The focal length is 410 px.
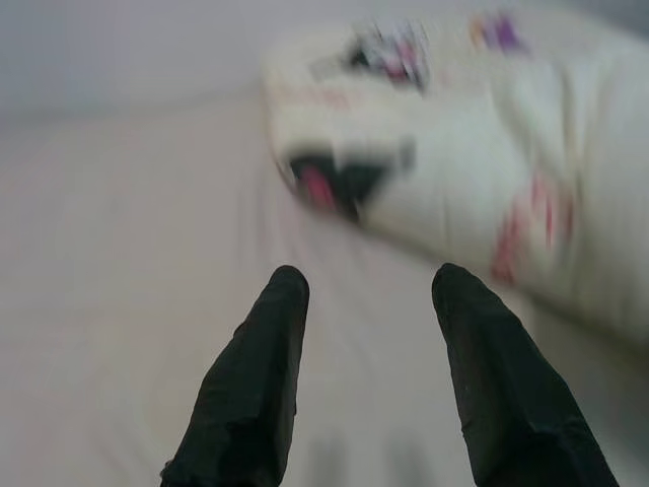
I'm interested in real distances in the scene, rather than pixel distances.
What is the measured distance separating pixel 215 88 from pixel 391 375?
724 millimetres

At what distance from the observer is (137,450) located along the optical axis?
0.302 metres

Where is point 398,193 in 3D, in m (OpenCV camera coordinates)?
(0.069, -0.049, 0.408)

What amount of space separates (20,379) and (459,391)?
0.413 metres

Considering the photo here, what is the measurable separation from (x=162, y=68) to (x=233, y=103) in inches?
6.49

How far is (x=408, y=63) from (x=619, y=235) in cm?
52.4

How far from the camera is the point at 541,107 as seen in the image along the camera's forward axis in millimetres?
404

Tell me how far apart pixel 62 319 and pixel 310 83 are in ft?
1.624

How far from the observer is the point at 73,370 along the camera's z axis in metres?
0.361

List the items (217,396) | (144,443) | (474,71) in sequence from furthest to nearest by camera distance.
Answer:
(474,71), (144,443), (217,396)

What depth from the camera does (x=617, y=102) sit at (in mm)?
397

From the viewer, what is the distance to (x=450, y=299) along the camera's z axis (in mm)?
90

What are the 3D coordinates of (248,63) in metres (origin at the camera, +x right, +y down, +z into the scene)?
(-0.155, -0.357, 0.824)

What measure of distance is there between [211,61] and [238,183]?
0.388m

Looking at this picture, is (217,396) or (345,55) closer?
(217,396)

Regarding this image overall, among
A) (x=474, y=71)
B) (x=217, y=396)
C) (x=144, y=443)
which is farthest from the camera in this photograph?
(x=474, y=71)

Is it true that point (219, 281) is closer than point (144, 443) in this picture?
No

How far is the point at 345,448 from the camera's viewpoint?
0.919ft

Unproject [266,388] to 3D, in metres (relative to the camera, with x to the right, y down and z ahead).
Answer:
(-0.009, 0.022, 0.064)

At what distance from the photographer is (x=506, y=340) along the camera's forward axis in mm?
71

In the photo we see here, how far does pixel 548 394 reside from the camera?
63 mm

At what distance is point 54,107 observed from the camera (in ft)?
2.755

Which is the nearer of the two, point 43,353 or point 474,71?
point 43,353
